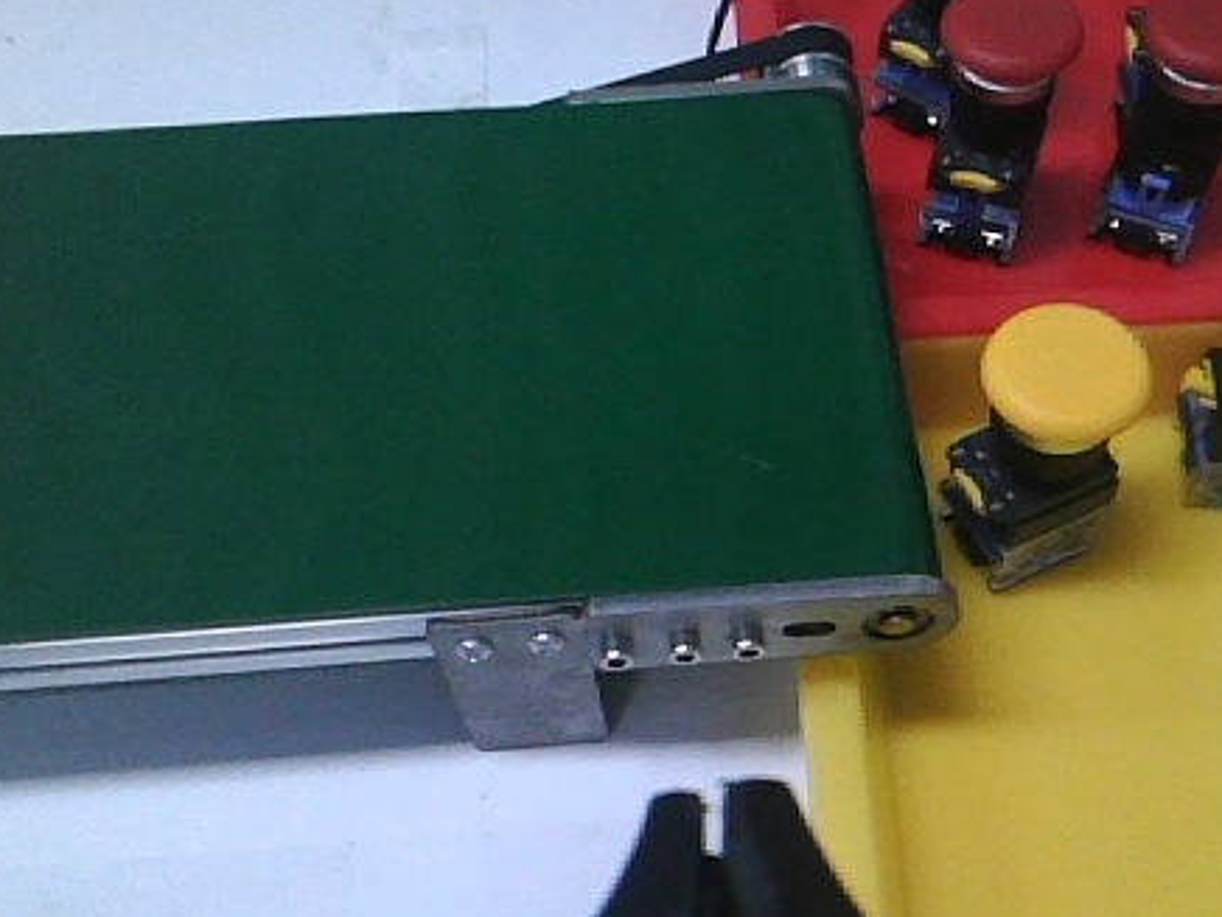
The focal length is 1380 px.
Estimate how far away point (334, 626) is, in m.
0.29
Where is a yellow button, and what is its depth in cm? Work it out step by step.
Location: (1063, 368)
Endpoints: (1010, 318), (1119, 427)
Size in the image = √((1119 - 1010)² + (427 - 318)²) = 154 px
True size ≈ 3.6 cm
Depth = focal length · true size / size in the image = 1380 · 3.6 / 154 = 32.3 cm
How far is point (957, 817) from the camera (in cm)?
33.7
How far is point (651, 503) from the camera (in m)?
0.30
